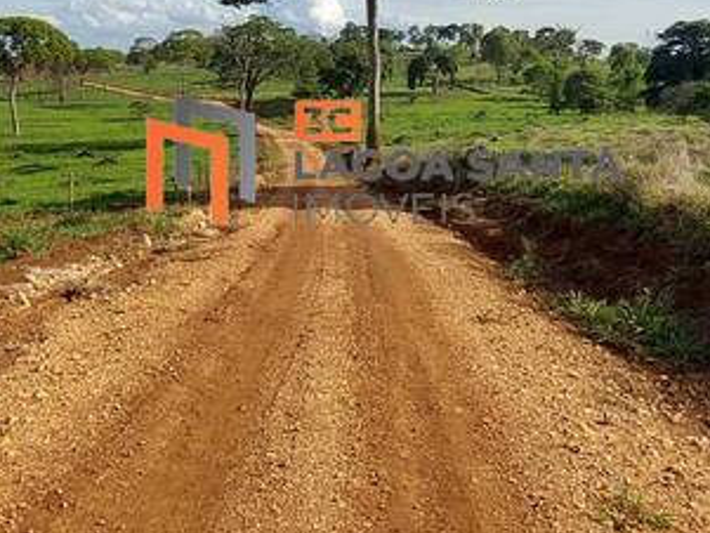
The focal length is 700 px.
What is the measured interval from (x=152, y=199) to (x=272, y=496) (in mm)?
13860

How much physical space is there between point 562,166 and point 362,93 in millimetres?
41949

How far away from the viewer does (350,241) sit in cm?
1220

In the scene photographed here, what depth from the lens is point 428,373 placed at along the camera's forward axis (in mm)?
6349

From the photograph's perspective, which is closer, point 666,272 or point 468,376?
point 468,376

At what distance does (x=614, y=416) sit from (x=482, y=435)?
3.81 ft

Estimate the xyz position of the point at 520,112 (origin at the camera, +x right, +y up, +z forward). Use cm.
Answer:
(1350, 1270, 5556)

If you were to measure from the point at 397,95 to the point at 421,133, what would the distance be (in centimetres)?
4203

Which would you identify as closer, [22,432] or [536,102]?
[22,432]

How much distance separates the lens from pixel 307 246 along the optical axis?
11802 millimetres

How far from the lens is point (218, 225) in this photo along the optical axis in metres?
14.5

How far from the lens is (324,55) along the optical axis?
2123 inches

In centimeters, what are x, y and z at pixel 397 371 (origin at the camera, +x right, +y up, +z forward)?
(38, -88, 638)

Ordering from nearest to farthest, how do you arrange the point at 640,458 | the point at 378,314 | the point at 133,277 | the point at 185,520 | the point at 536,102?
1. the point at 185,520
2. the point at 640,458
3. the point at 378,314
4. the point at 133,277
5. the point at 536,102

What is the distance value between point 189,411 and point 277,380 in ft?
2.78

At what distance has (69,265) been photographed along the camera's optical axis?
10.8m

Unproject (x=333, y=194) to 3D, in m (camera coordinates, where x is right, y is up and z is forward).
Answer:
(-0.53, 1.96, 18.33)

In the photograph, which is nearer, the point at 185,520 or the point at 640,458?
the point at 185,520

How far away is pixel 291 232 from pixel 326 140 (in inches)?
951

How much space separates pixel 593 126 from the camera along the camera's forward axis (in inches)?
1427

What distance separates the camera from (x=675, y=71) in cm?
6214

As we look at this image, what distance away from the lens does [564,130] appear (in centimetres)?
3299

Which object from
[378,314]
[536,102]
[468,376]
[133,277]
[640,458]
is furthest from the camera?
[536,102]
